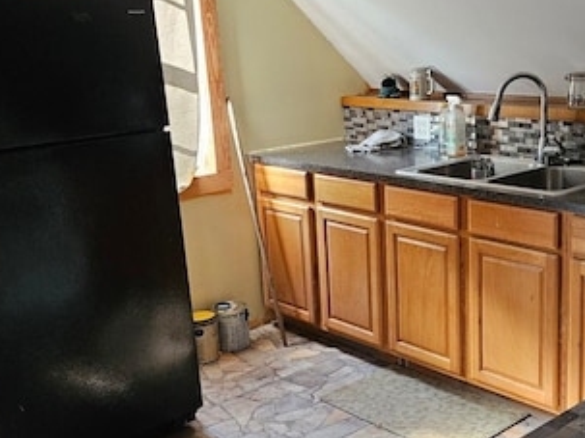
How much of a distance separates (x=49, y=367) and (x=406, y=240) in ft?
4.59

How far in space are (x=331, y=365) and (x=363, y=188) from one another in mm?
842

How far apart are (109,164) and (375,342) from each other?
1.42 meters

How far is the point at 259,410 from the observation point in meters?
3.30

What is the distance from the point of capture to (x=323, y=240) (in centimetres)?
372

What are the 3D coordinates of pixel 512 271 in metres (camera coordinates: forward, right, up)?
(2.89, 0.80, -0.19)

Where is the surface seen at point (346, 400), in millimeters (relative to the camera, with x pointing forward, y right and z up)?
(3304, 223, -740)

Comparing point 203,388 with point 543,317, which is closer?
point 543,317

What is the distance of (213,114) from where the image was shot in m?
3.88

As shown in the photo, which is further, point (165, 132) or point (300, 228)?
point (300, 228)

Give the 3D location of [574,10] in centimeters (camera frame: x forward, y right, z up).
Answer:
(283, 102, 76)

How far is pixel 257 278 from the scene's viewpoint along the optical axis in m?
4.18

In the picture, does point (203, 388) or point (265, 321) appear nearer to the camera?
point (203, 388)

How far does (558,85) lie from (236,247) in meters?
1.74

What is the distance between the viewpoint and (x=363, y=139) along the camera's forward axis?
4.12 metres

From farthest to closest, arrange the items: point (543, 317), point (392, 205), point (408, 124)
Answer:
point (408, 124), point (392, 205), point (543, 317)

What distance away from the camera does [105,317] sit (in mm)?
2898

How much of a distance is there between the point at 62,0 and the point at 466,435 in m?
2.01

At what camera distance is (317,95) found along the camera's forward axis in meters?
4.22

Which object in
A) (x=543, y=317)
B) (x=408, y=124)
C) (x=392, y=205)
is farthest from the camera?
(x=408, y=124)

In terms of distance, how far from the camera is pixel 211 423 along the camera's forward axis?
10.6 feet

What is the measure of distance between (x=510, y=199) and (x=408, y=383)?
1011 mm

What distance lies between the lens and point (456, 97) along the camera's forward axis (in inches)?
145
